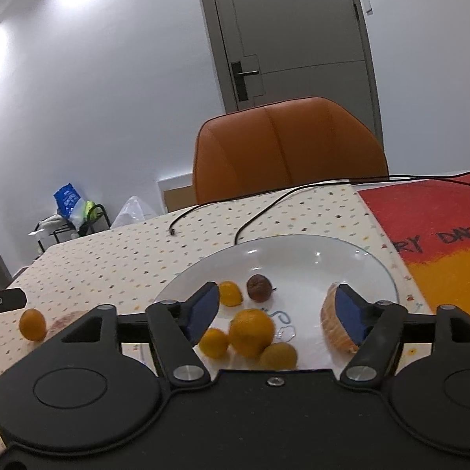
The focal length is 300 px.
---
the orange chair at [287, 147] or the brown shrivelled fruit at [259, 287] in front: The brown shrivelled fruit.
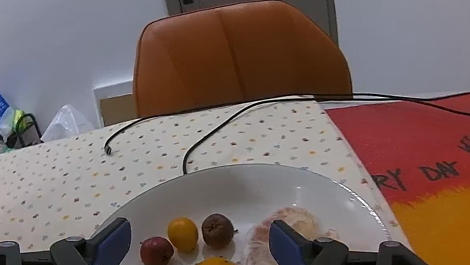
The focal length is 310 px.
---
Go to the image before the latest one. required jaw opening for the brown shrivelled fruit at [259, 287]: 27 mm.
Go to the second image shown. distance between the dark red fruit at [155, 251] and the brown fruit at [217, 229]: 48 mm.
